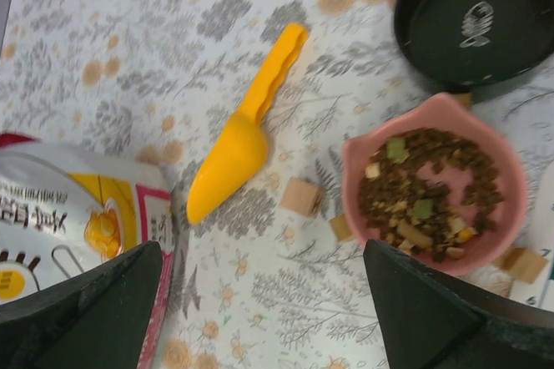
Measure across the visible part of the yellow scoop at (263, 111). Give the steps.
Real span ≈ 22.9 cm
Opposite edges: (198, 222), (307, 37)
Span in the image = √((307 − 198)² + (222 − 37)²) = 215 px
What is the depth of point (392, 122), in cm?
28.6
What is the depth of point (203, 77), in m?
0.44
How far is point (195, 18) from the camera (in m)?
0.46
